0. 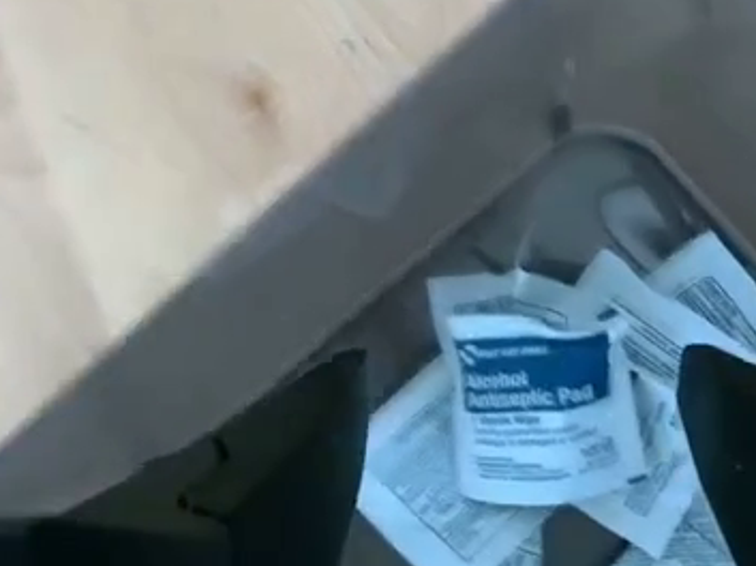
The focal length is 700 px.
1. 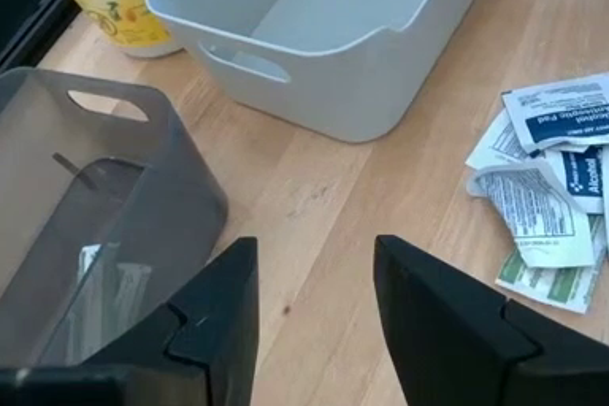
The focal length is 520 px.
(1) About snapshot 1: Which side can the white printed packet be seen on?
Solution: Right
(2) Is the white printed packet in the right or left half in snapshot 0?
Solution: Right
